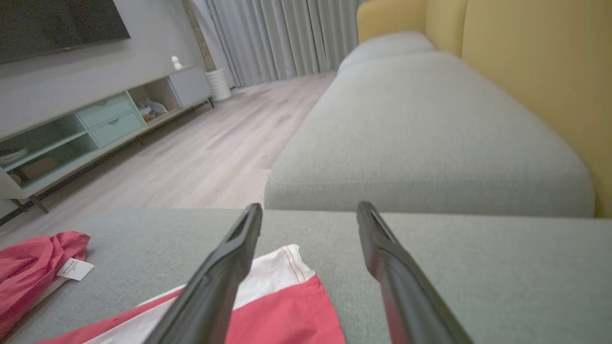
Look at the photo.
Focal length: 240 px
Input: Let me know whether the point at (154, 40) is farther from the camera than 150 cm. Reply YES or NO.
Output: YES
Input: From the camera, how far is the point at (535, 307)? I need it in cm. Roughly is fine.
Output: Somewhere near 16 cm.
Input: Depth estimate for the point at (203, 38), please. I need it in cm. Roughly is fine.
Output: Close to 287 cm.
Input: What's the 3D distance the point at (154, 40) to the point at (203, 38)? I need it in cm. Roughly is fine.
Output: 58 cm or so.
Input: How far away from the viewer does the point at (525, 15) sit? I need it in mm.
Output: Looks like 537 mm.
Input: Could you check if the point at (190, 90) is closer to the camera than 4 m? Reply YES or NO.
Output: YES
